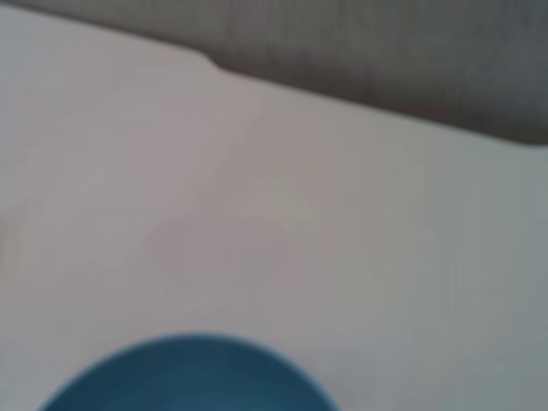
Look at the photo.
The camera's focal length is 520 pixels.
I want to know how far the surface at (253, 207) is from the camera. Answer in mm. Number only.

403

please estimate depth for the surface at (145, 211)
Answer in mm. Number only.

399

I'm wondering how far the surface at (45, 245) is from the surface at (229, 258). Answer in mm. Number only.

132

